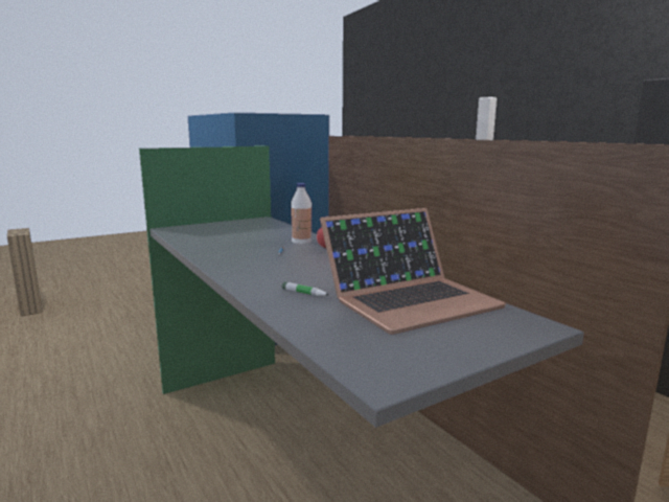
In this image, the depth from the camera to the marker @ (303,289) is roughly 1.2 m.
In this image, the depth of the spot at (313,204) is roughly 2.5 m.
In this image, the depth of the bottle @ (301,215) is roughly 1.7 m.
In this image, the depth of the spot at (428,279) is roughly 1.2 m.
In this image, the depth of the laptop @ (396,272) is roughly 1.2 m.
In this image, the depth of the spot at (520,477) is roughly 1.6 m.
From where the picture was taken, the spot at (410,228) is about 1.3 m away.
